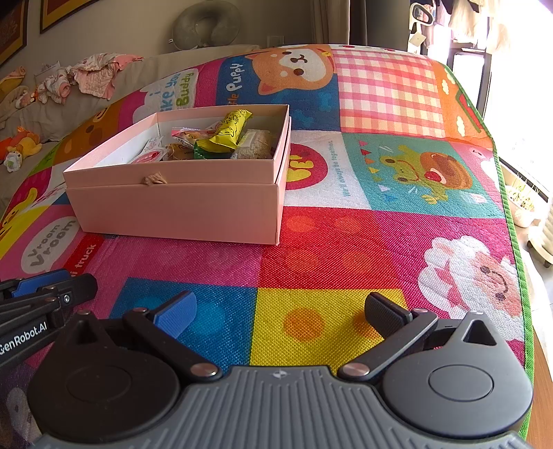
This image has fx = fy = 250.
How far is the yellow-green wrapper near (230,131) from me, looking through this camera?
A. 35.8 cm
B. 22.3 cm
B
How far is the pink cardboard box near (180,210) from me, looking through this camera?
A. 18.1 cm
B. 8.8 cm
A
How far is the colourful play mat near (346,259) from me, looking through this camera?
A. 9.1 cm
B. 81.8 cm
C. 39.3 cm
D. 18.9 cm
D
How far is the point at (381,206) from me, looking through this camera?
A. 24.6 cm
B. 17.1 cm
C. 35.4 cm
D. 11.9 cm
A
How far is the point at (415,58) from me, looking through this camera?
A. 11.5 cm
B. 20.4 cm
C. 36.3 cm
C
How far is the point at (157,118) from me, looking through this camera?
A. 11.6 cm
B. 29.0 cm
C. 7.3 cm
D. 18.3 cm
B
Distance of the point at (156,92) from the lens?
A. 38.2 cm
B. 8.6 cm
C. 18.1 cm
A
